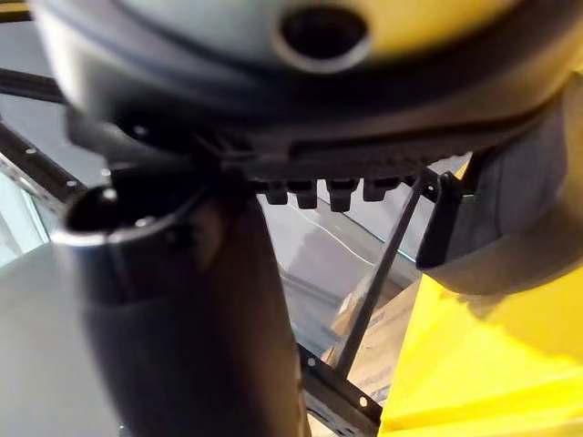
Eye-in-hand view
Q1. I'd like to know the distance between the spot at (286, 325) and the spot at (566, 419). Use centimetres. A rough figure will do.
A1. The spot at (286, 325) and the spot at (566, 419) are 11 centimetres apart.

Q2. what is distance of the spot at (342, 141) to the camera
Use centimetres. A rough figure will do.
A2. The camera is separated from the spot at (342, 141) by 6 centimetres.

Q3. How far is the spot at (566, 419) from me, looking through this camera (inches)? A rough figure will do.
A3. The spot at (566, 419) appears at a camera distance of 4 inches.

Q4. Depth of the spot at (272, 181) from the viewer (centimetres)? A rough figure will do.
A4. Along the camera's viewing axis, the spot at (272, 181) is 8 centimetres out.

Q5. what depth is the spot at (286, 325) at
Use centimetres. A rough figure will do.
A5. The spot at (286, 325) lies at roughly 8 centimetres from the camera.

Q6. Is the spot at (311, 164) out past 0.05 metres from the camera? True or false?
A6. True

